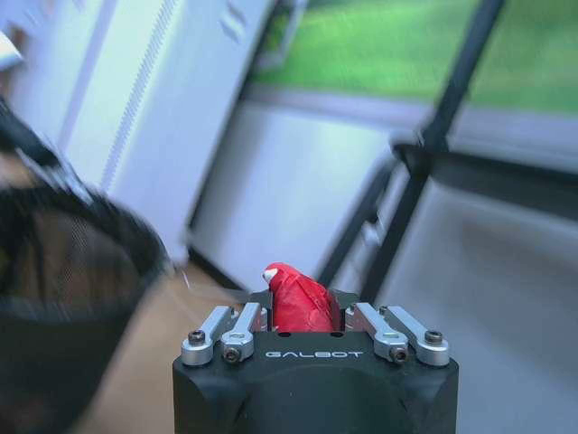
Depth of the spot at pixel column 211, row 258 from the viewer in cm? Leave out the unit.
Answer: 138.5
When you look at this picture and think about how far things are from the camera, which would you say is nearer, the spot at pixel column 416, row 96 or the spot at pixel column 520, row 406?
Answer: spot at pixel column 520, row 406
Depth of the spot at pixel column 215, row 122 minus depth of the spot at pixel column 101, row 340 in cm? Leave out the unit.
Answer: 76.2
